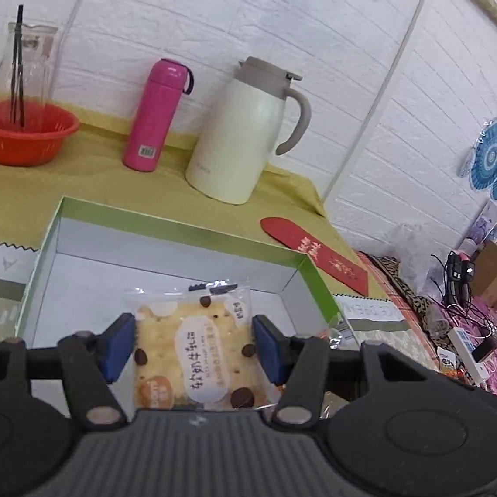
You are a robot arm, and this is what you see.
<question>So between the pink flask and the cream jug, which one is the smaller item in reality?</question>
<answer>The pink flask.</answer>
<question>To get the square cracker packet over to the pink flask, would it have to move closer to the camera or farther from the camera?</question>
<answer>Farther.</answer>
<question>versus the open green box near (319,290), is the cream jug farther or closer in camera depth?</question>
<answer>Farther.</answer>
